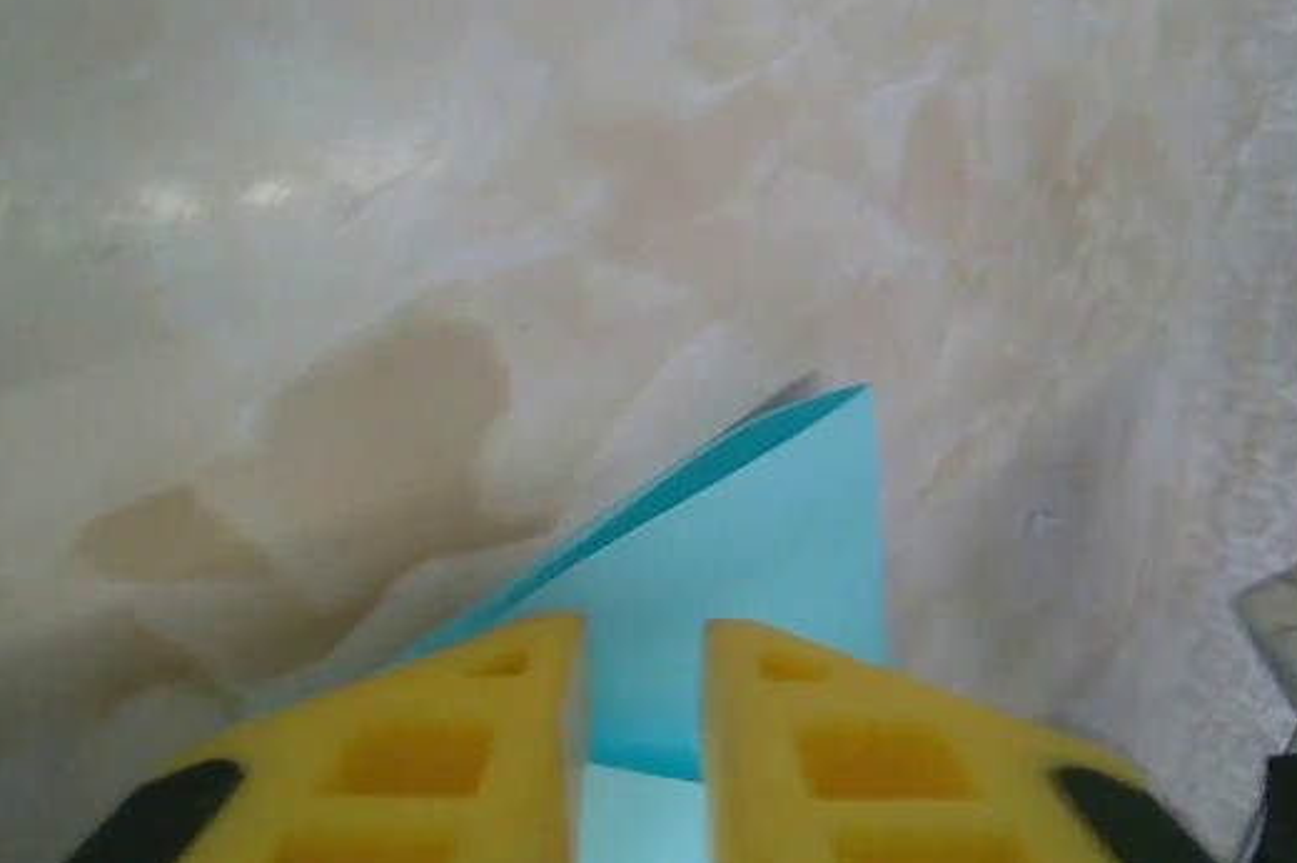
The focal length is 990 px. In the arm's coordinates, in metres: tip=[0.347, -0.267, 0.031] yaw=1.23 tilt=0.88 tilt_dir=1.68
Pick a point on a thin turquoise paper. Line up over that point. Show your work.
Thin turquoise paper: at (761, 530)
Spot straight below the gripper: (548, 623)
Error right in the picture ≈ 0.033 m
Error up in the picture ≈ 0.003 m
Picture right, in the arm's axes = (cos(yaw), sin(yaw)) = (cos(1.23), sin(1.23)) = (0.334, 0.942)
Picture up, in the arm's axes = (-sin(yaw), cos(yaw)) = (-0.942, 0.334)
Move = error right × picture right + error up × picture up = 0.033 × (0.334, 0.942) + 0.003 × (-0.942, 0.334) = (0.008, 0.032) m
Target = tip + move = (0.347, -0.267) + (0.008, 0.032) = (0.355, -0.235) m
Distance to move = √(0.008² + 0.032²) = 0.033 m
Lined up before moving (within 0.02 m)? 0.033 ≥ 0.02, so no
